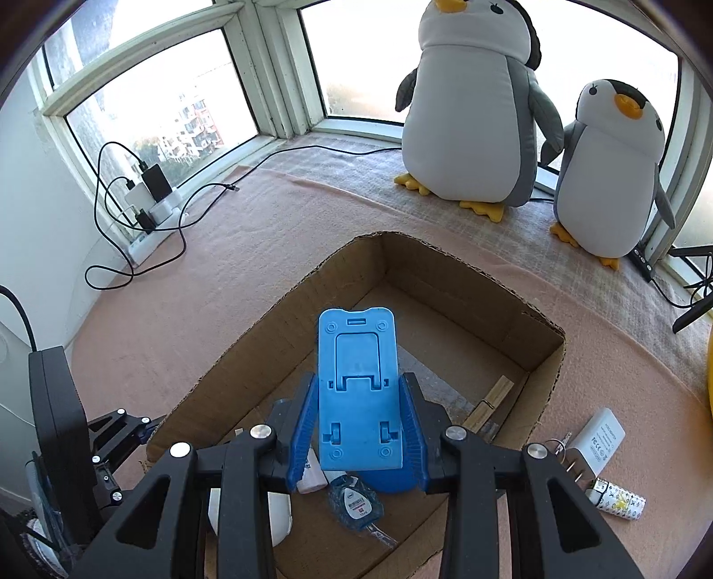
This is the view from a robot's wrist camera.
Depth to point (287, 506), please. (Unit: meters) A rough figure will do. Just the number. 0.13
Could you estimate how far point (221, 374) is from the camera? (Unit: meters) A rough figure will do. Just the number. 0.17
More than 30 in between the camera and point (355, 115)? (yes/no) no
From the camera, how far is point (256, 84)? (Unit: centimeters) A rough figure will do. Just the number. 41
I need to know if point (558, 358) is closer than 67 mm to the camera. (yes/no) no
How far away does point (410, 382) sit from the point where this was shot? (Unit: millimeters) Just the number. 108
